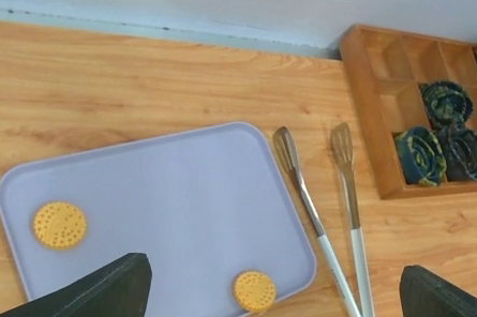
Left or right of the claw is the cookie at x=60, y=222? left
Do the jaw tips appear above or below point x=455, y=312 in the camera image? Above
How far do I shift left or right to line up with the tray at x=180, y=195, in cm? left by 11.1
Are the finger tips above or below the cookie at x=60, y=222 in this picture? Below
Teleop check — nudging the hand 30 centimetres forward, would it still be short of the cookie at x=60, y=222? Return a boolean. False
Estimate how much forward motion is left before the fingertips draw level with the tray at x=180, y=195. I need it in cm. 26.4
